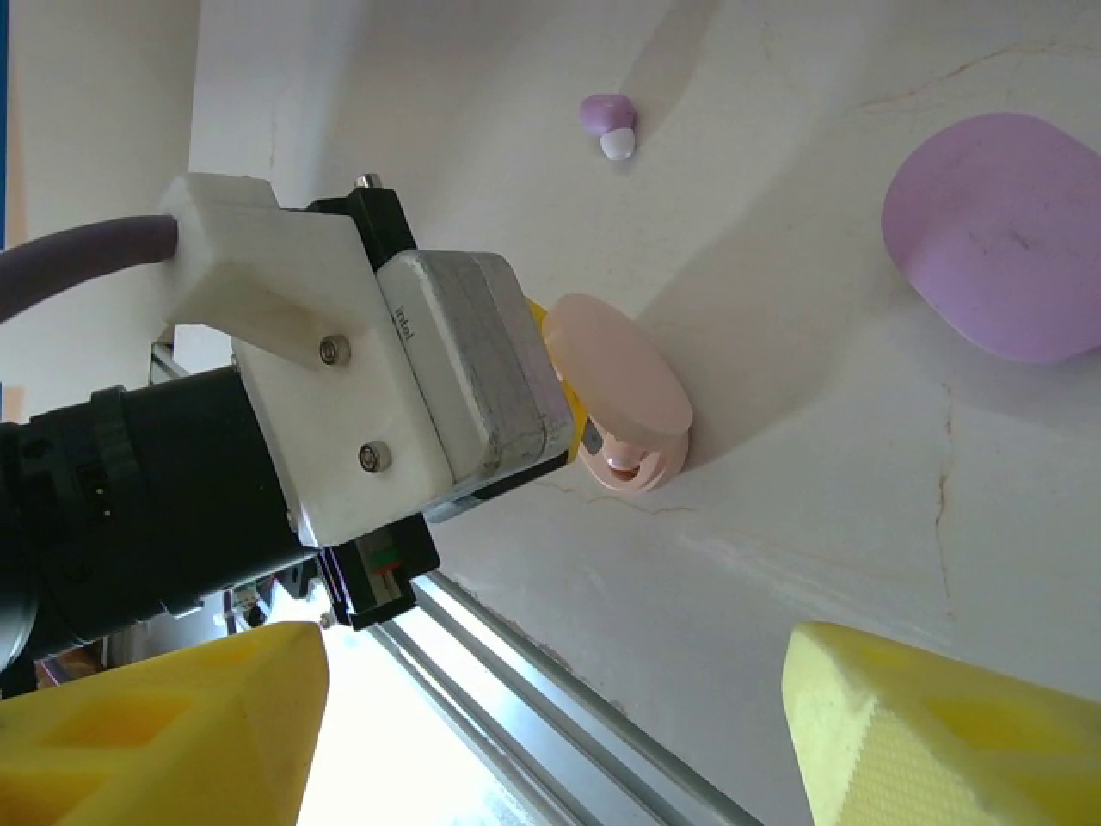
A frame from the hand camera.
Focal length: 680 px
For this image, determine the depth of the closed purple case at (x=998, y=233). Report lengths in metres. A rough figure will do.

0.14m

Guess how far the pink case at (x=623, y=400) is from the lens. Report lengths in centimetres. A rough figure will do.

19cm

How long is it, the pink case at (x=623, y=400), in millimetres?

64mm

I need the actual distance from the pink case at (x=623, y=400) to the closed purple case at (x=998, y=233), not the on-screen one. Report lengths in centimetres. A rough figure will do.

10cm

